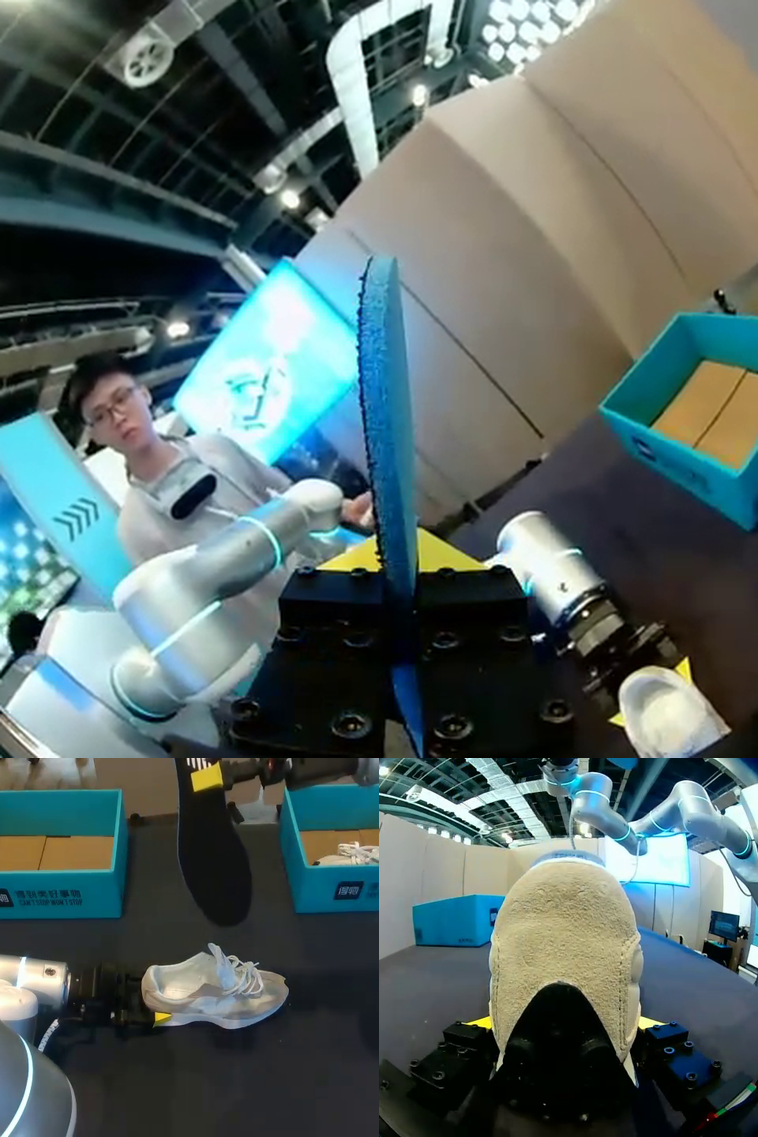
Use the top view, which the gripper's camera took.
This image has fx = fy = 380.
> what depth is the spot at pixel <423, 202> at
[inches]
62.9 in
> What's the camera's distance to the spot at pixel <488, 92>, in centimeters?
139.7 cm
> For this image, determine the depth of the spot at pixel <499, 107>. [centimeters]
140.5 cm
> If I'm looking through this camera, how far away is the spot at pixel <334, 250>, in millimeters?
1862 mm
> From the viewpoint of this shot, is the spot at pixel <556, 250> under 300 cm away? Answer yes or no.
yes
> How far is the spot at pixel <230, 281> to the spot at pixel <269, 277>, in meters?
5.540 m
